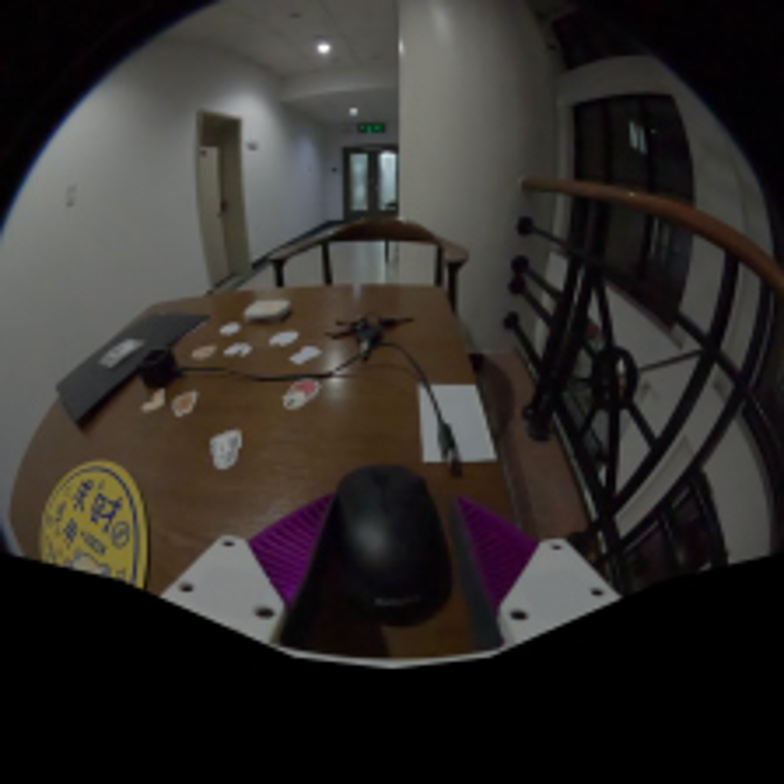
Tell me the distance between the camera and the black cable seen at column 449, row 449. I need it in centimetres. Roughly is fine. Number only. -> 24
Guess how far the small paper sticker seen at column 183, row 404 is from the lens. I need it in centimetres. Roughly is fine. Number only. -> 28
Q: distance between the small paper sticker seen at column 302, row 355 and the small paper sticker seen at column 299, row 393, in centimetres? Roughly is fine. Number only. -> 8
